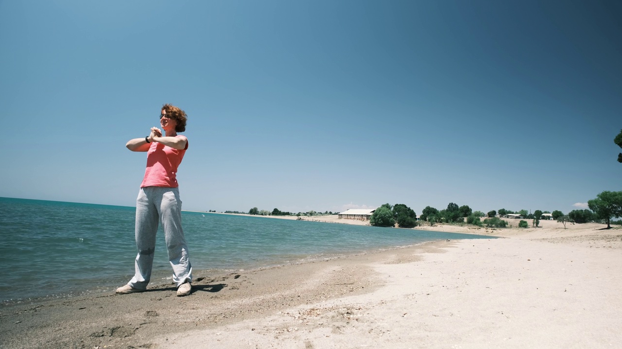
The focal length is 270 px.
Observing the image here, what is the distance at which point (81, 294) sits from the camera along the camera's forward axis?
4785mm

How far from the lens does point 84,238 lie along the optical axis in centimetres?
1202

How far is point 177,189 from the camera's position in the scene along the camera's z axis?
14.4 feet

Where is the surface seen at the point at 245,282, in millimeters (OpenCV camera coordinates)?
(-1396, 2325, 5723)

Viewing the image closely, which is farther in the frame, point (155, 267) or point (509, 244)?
point (509, 244)

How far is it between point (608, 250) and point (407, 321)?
15987 millimetres

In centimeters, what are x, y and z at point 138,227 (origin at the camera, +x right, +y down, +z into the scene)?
(-278, 86, 431)

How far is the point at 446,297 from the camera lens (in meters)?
4.07

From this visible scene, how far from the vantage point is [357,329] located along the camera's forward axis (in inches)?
110

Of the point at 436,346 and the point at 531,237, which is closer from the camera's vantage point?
the point at 436,346

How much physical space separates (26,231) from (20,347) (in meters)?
15.8

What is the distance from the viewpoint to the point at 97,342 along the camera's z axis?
97.7 inches

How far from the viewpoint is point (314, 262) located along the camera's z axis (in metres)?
9.49

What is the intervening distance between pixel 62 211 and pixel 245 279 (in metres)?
54.9

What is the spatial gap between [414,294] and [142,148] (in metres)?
5.10

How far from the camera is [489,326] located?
2858 mm

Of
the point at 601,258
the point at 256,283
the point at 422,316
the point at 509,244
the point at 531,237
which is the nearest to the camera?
the point at 422,316

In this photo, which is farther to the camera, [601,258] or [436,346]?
[601,258]

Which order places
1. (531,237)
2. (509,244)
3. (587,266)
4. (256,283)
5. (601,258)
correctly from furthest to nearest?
(531,237) > (509,244) > (601,258) > (587,266) > (256,283)

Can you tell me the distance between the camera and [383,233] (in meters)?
42.8

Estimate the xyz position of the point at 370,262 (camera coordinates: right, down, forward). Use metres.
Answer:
(2.13, 3.18, 9.60)

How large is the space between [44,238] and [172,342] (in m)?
13.3

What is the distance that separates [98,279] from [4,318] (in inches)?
115
